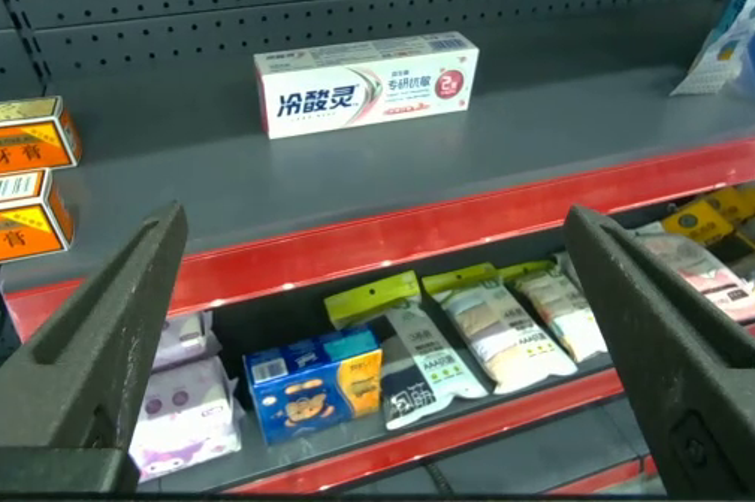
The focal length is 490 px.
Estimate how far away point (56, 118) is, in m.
0.38
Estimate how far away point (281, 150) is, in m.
0.41
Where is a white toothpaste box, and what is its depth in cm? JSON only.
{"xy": [353, 84], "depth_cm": 40.9}
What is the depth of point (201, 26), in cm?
52.4
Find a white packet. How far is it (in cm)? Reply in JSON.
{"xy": [549, 290], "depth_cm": 80.5}
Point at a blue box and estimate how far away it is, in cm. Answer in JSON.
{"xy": [314, 377], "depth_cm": 57.5}
